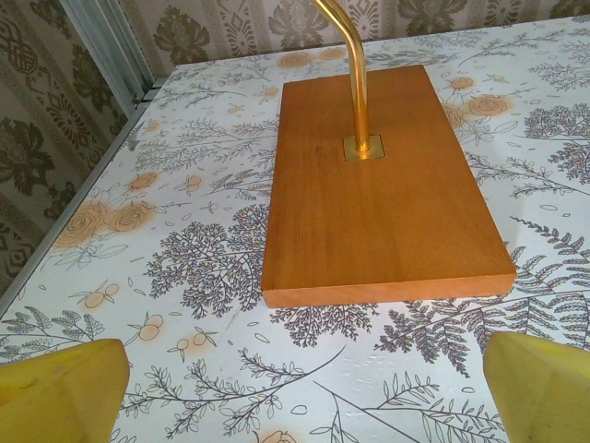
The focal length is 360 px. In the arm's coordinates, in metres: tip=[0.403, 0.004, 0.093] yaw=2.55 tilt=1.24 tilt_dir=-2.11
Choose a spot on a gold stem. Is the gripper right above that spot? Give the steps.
Gold stem: at (355, 74)
Spot straight below the gripper: (332, 434)
Offset right in the picture ≈ 0.031 m
Offset up in the picture ≈ 0.158 m
Picture right, in the arm's axes = (cos(yaw), sin(yaw)) = (cos(2.55), sin(2.55)) = (-0.830, 0.558)
Picture up, in the arm's axes = (-sin(yaw), cos(yaw)) = (-0.558, -0.830)
Move = offset right · picture right + offset up · picture up = 0.031 · (-0.830, 0.558) + 0.158 · (-0.558, -0.830) = (-0.114, -0.114) m
Goal = tip + move = (0.403, 0.004) + (-0.114, -0.114) = (0.289, -0.110) m
Distance to move = √((-0.114)² + (-0.114)²) = 0.161 m
Lined up (within 0.02 m)? 0.161 ≥ 0.02, so no
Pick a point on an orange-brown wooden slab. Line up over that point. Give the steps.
Orange-brown wooden slab: at (383, 189)
Spot straight below the gripper: (332, 434)
Offset right in the picture ≈ 0.040 m
Offset up in the picture ≈ 0.121 m
Picture right, in the arm's axes = (cos(yaw), sin(yaw)) = (cos(2.55), sin(2.55)) = (-0.830, 0.558)
Picture up, in the arm's axes = (-sin(yaw), cos(yaw)) = (-0.558, -0.830)
Move = offset right · picture right + offset up · picture up = 0.040 · (-0.830, 0.558) + 0.121 · (-0.558, -0.830) = (-0.101, -0.078) m
Goal = tip + move = (0.403, 0.004) + (-0.101, -0.078) = (0.302, -0.074) m
Distance to move = √((-0.101)² + (-0.078)²) = 0.128 m
Already lined up (within 0.02 m)? 0.128 ≥ 0.02, so no
